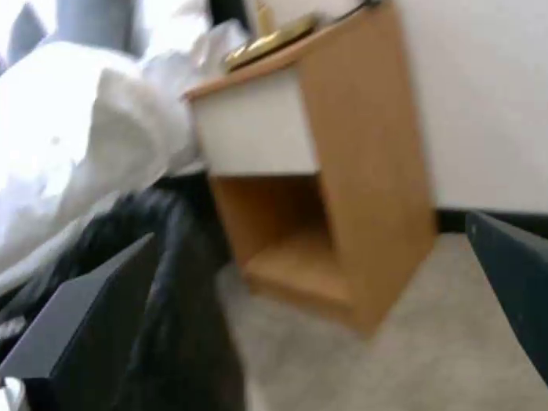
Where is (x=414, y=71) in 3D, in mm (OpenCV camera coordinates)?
(300, -215, 815)

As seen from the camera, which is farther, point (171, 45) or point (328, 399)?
point (171, 45)

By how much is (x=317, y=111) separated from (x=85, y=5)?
753 mm

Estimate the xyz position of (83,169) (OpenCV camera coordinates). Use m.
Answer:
(-0.380, -0.054, 0.779)

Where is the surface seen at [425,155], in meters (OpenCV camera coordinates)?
(0.336, -0.084, 0.852)

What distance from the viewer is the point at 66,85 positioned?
0.720m

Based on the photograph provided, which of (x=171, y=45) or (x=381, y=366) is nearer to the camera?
(x=381, y=366)

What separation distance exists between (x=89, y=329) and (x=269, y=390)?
0.708m

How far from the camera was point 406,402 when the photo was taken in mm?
609

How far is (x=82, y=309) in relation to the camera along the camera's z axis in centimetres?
9.1

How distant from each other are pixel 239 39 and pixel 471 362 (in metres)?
0.836

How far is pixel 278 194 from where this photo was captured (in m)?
1.072

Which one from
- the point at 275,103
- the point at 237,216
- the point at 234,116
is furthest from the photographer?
the point at 237,216

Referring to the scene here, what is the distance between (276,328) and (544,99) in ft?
2.061

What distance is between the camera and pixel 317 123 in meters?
0.653

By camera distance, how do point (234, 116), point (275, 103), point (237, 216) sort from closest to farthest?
point (275, 103), point (234, 116), point (237, 216)

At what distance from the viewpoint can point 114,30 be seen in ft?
3.437

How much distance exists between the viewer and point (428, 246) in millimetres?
863

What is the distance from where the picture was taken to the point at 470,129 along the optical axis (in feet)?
2.530

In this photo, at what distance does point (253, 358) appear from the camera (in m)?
0.846

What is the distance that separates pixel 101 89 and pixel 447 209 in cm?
74.7

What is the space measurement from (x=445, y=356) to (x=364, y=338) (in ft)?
0.512

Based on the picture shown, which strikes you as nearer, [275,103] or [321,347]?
[275,103]
